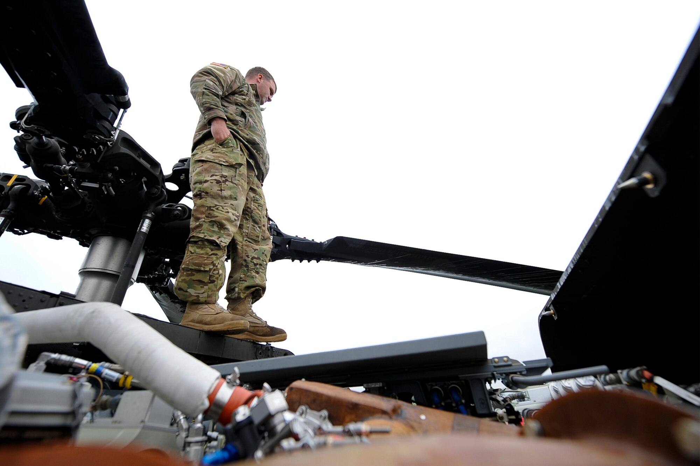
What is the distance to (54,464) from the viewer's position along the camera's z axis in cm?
44

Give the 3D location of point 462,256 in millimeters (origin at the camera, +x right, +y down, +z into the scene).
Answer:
(1090, 230, 3428)

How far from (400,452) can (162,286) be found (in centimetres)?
495

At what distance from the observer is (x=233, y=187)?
2521mm

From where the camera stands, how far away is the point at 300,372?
1.26m

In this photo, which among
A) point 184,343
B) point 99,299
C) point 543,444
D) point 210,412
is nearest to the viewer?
point 543,444

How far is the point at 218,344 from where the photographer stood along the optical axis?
2088 millimetres

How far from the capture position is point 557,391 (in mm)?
1564

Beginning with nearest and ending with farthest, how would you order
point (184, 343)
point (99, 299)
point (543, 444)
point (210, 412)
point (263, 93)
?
1. point (543, 444)
2. point (210, 412)
3. point (184, 343)
4. point (99, 299)
5. point (263, 93)

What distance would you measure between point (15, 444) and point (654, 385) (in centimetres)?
147

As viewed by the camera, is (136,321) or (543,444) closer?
(543,444)

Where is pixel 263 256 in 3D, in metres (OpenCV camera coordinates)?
(-0.70, 0.19, 2.88)

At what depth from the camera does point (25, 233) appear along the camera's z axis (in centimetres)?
359

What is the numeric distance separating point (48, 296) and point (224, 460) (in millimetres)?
1597

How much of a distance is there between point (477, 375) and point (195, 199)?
6.71 ft

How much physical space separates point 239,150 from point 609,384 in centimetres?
254

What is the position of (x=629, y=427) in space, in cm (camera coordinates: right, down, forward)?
(42, 29, 53)

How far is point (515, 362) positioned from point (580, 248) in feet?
1.39

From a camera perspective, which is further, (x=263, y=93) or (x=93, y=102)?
(x=263, y=93)

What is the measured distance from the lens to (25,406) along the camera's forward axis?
0.55m

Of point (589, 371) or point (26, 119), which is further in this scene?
point (26, 119)

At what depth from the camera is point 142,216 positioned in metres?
2.65

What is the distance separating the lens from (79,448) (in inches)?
18.5
